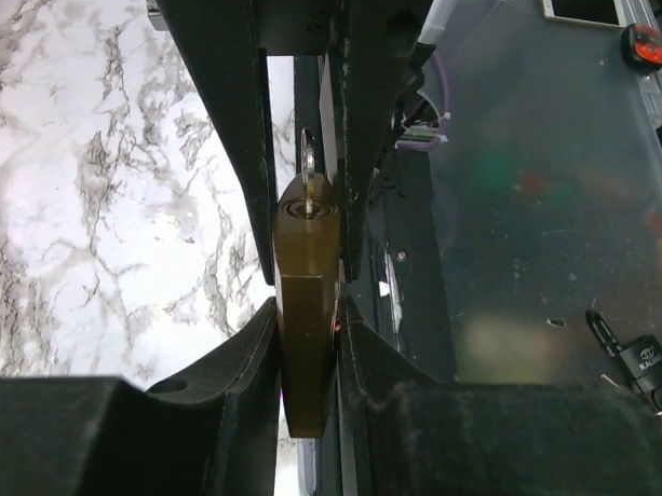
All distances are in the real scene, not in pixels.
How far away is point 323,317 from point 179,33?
67mm

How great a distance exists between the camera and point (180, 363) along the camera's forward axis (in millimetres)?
380

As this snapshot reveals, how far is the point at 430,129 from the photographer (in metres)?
0.531

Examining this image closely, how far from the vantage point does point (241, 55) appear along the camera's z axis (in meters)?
0.091

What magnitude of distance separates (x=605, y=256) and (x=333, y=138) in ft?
1.782

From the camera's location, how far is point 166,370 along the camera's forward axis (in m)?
0.375

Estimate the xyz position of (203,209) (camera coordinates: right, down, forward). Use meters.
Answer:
(-0.131, -0.039, 0.434)

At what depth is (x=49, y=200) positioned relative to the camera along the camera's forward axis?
402 mm

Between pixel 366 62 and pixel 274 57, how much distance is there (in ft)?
1.563

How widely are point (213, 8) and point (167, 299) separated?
35.3 centimetres

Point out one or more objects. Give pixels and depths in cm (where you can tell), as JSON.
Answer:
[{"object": "padlock", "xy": [308, 312], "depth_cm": 9.4}, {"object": "silver key", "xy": [306, 150]}]

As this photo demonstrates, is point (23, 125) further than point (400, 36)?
Yes

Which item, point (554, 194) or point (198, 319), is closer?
point (198, 319)

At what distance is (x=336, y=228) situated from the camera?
4.20 inches

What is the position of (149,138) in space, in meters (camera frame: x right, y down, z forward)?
(-0.193, -0.116, 0.447)

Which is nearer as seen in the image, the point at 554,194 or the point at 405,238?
the point at 405,238

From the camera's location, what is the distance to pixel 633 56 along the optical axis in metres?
0.652

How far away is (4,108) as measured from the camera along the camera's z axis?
42.3 centimetres
